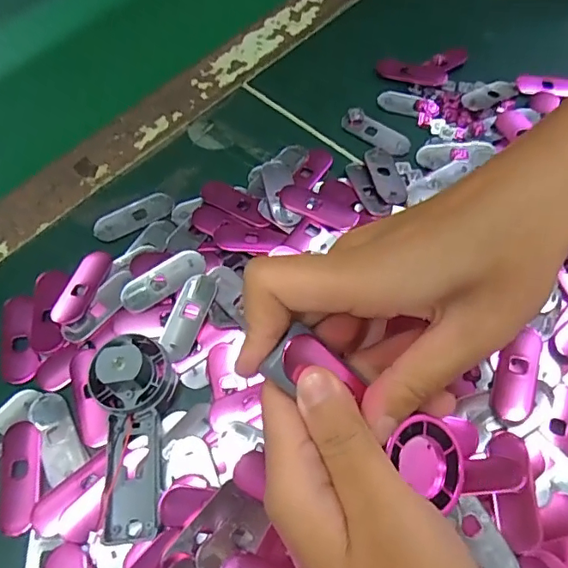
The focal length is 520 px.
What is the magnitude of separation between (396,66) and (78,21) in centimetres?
46.8

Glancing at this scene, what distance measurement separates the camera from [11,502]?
240 mm

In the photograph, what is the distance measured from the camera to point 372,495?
0.156 m

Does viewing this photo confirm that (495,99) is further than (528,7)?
No

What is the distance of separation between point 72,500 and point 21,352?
84 millimetres

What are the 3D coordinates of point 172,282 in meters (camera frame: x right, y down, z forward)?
(-0.061, -0.001, 0.288)

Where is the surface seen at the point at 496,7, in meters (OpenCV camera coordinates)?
(0.171, -0.223, 0.420)

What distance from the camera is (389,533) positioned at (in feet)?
0.489

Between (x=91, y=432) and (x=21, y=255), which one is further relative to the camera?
(x=21, y=255)

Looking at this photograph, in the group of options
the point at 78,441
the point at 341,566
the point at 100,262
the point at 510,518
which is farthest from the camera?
the point at 100,262

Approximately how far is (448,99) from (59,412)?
1.026 ft

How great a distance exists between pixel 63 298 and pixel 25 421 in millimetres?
68

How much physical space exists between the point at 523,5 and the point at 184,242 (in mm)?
333

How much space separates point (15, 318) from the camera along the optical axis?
286mm

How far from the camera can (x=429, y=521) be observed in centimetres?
15.2

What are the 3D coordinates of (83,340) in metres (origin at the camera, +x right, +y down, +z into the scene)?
(-0.107, 0.030, 0.277)

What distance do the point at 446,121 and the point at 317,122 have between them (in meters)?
0.087

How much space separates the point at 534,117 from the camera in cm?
33.8

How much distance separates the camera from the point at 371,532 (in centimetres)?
15.0

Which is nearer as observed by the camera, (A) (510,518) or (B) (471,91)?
(A) (510,518)

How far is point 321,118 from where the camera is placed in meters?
0.355

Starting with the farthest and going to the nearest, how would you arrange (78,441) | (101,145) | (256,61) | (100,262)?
(256,61) → (101,145) → (100,262) → (78,441)

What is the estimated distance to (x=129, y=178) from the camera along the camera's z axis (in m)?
0.331
